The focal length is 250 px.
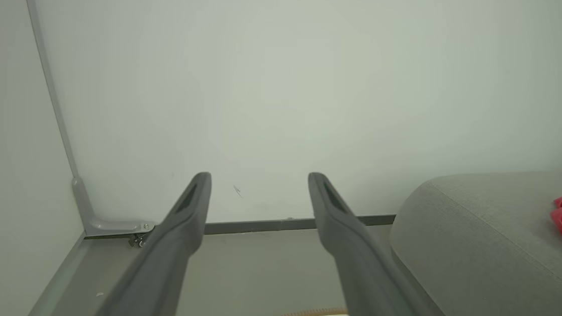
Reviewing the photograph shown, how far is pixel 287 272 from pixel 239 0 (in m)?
0.818

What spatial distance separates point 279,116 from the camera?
31.16 inches

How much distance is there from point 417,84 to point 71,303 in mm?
1227

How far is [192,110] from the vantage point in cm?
73.5

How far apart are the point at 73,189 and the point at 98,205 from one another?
110mm

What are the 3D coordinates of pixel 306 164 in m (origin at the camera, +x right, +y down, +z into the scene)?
(0.089, 0.025, 0.880)

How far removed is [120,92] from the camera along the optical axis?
2.227ft

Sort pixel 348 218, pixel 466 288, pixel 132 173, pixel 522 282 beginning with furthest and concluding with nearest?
pixel 132 173 > pixel 466 288 > pixel 522 282 > pixel 348 218

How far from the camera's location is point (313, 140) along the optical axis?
847 mm

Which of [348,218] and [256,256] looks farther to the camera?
[256,256]

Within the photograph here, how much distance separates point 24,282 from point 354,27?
1083 mm

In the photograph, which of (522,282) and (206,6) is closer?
(522,282)

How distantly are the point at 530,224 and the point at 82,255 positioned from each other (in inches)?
47.03

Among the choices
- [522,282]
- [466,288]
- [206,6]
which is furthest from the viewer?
[206,6]

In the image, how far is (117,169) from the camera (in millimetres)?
759

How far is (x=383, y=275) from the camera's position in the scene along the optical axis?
6.6cm

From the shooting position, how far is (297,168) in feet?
2.887

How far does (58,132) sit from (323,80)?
0.813m

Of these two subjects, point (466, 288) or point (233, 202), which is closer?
point (466, 288)

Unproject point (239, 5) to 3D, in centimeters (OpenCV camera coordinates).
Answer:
(-11.2, -41.1, 65.0)

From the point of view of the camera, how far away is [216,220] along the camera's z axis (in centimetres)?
90.4

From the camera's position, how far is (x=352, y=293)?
0.072 meters

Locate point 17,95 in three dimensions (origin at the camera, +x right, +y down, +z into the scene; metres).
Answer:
(-0.628, -0.152, 0.513)
